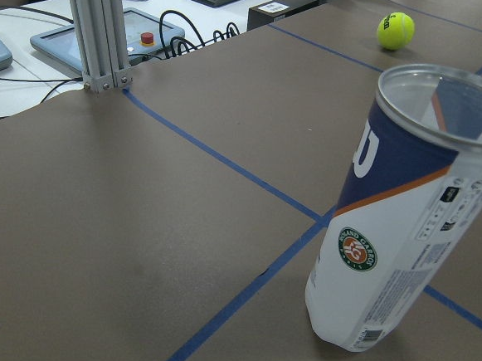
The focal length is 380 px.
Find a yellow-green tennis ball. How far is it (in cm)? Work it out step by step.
Location: (396, 26)
Endpoints: (383, 18), (408, 43)
Size in the image = √((408 - 383)² + (43 - 18)²) = 35 px
Physical size ≈ 6.8 cm
Depth = focal length × physical size / size in the image = 380 × 6.8 / 35 = 73.8 cm
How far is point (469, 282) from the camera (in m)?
0.373
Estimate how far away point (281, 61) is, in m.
0.697
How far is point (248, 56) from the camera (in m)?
0.703
